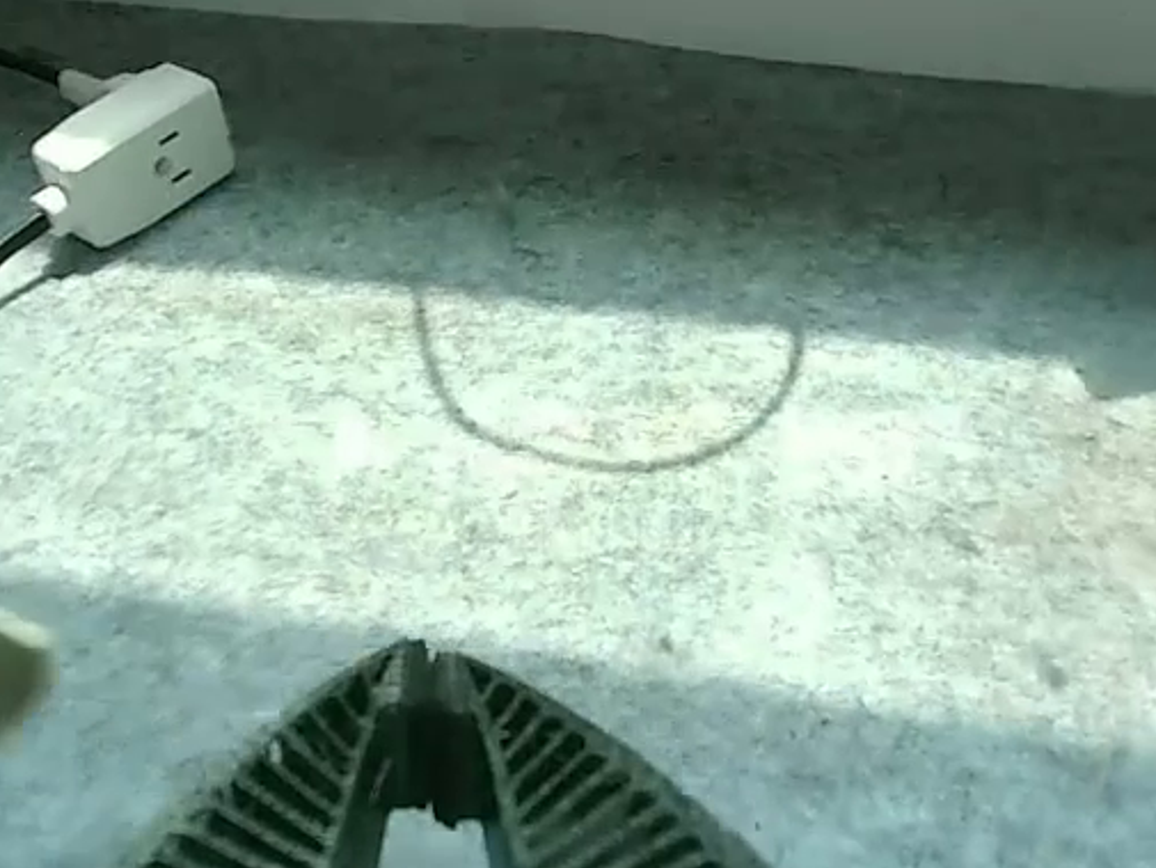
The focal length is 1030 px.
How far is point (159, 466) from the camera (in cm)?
22.9
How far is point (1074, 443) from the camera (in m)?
0.238
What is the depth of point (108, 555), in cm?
21.4
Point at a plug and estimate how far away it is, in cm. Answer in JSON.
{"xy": [145, 145], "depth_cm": 26.8}
